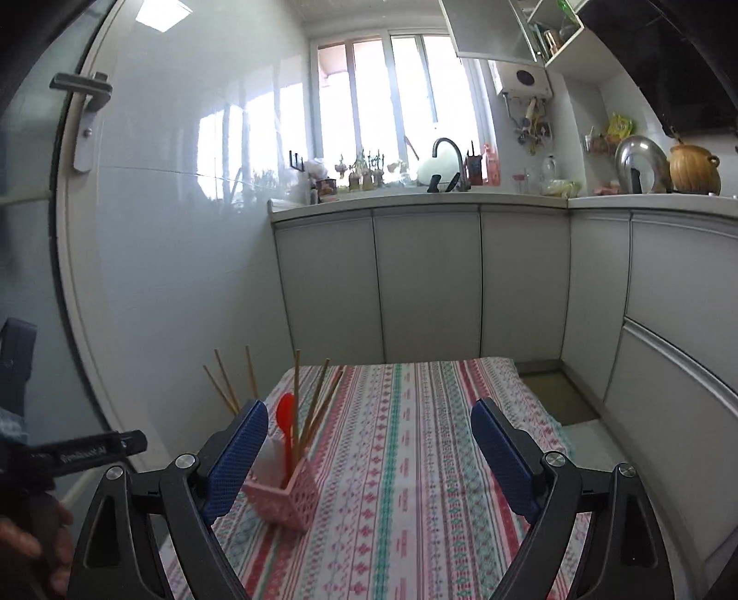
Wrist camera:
**Judging by depth only, is the spot at pixel (264, 341) nearer to the viewer than the spot at pixel (354, 109)?**
yes

**Is it the spot at pixel (222, 120) or the spot at pixel (405, 555) that's closer to the camera?**
the spot at pixel (405, 555)

**Can you tell how far the spot at pixel (284, 261) is from the camera?**
1.112 meters

**If I'm looking through this camera, how far away is the spot at pixel (386, 551)?**
0.265 meters

**Estimate how far from the lens the spot at pixel (229, 169) is.**
0.732 meters

**Please give distance of the spot at pixel (264, 341) from the spot at pixel (354, 109).**
1.544 meters

**Please give distance of the spot at pixel (284, 261) from the spot at pixel (386, 551).**
1.069 meters

